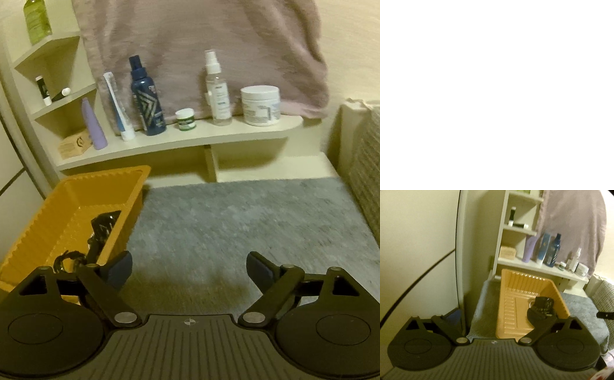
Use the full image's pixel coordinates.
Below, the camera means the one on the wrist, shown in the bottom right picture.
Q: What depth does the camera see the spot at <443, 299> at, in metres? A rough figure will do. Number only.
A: 0.40
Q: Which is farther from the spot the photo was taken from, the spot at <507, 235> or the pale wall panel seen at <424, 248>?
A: spot at <507, 235>
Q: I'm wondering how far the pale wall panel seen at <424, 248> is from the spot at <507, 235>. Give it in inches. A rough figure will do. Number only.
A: 13
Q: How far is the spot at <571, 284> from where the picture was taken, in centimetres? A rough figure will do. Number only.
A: 52
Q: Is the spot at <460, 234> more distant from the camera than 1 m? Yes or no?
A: no
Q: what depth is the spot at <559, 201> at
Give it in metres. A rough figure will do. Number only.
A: 0.29
